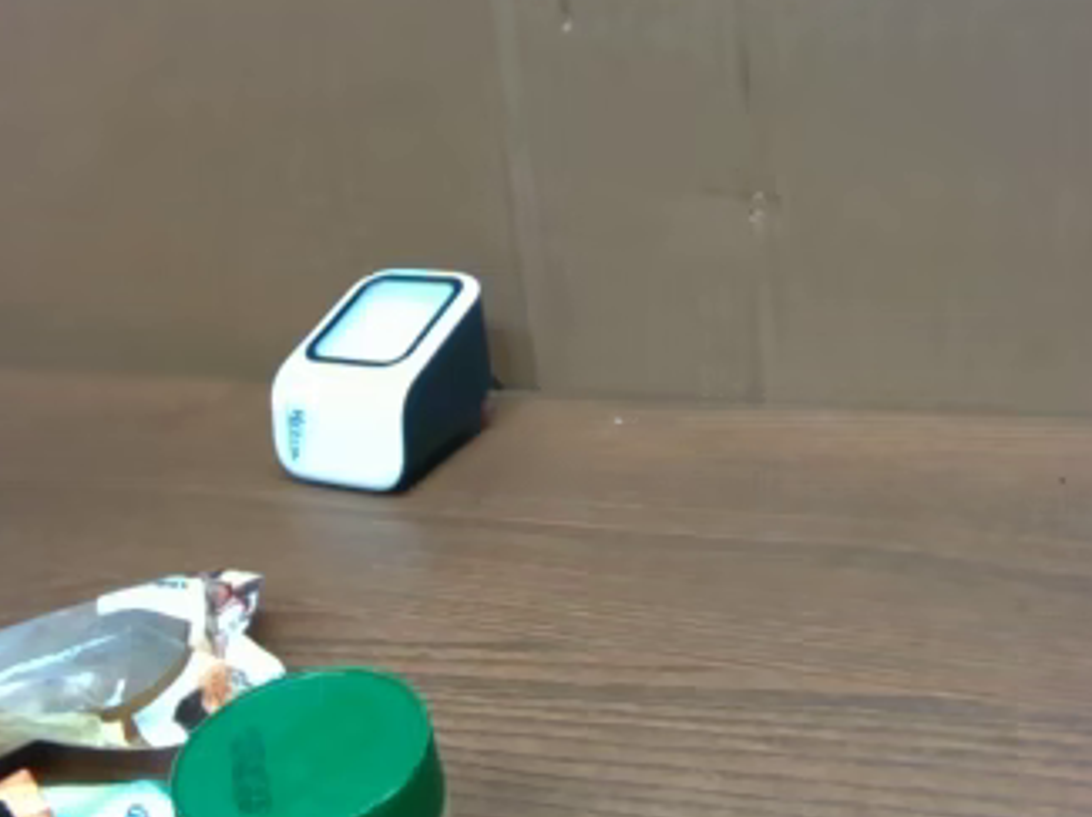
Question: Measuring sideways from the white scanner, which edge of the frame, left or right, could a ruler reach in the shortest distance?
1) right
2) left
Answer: 2) left

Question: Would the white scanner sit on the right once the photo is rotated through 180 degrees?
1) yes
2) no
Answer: 1) yes

